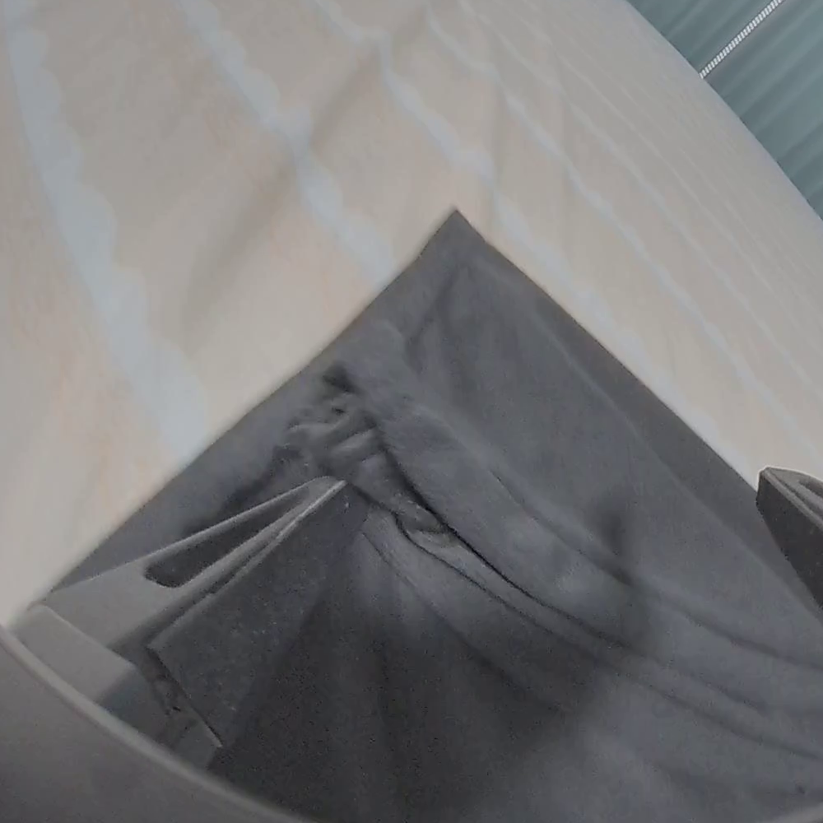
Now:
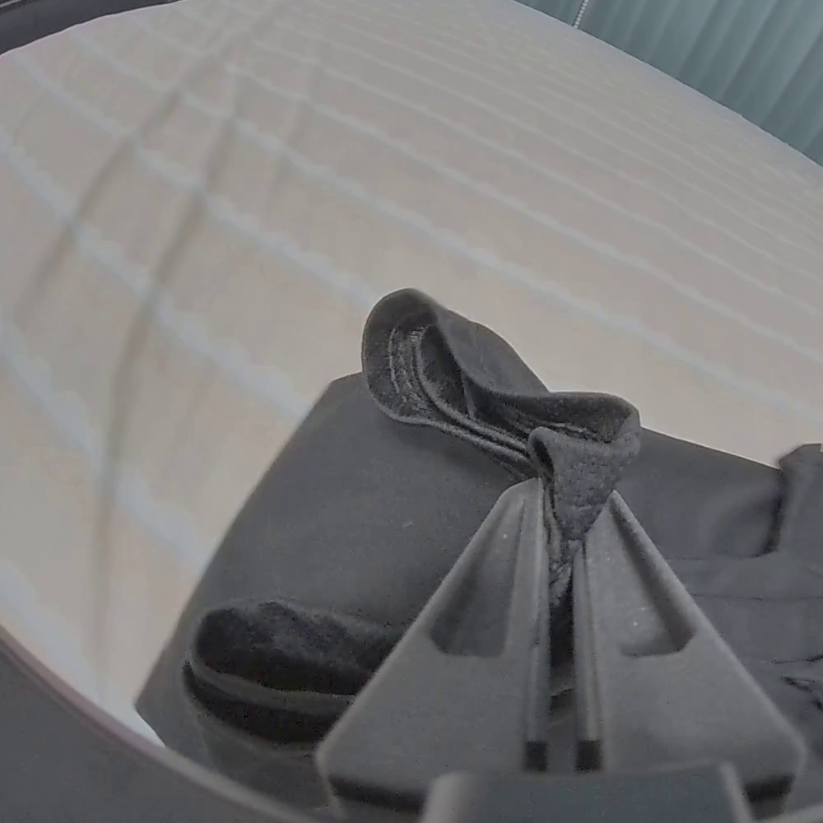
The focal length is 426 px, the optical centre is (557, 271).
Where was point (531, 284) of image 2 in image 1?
[773, 410]
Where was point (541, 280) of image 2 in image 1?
[778, 406]
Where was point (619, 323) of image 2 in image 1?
[821, 464]
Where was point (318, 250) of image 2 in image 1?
[627, 327]
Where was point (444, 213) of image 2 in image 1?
[707, 304]
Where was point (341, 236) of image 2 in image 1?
[642, 312]
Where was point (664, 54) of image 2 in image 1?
[771, 138]
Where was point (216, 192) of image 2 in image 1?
[501, 192]
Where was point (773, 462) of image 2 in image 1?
out of view
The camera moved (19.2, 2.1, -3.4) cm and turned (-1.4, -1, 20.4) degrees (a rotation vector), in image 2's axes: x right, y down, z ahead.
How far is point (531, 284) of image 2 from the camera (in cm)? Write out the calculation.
In image 1: (773, 410)
Lens distortion: too large to triangulate
Depth by eye ~ 29.6 cm
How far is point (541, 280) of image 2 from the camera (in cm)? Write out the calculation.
In image 1: (778, 406)
Lens distortion: too large to triangulate
Depth by eye ~ 30.3 cm
